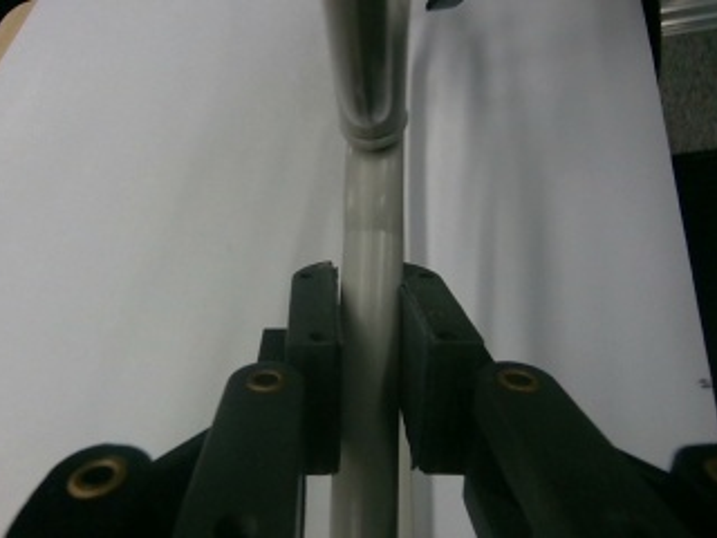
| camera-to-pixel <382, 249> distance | 11.2 cm. |
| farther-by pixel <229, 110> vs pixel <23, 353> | 4.6 cm. |
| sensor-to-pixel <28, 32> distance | 43.0 cm. |
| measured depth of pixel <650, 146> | 21.3 cm. |
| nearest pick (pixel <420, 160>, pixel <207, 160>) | Pixel <420, 160>. |
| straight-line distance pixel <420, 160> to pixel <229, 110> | 13.2 cm. |
